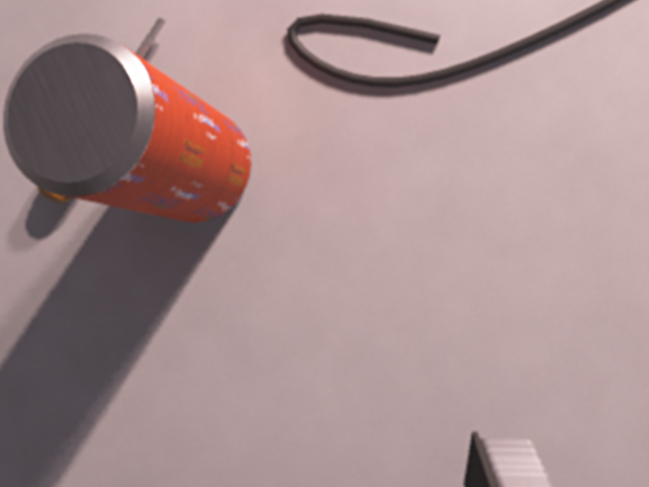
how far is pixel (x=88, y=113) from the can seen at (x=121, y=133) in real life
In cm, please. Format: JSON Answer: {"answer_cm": 1.3}
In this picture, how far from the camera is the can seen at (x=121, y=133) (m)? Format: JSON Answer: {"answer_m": 0.258}
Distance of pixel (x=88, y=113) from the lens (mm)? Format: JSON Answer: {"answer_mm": 260}
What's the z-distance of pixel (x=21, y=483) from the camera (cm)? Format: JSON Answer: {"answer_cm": 40.1}
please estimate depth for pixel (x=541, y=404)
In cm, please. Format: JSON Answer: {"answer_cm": 36.6}
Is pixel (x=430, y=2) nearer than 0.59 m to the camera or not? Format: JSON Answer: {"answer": true}
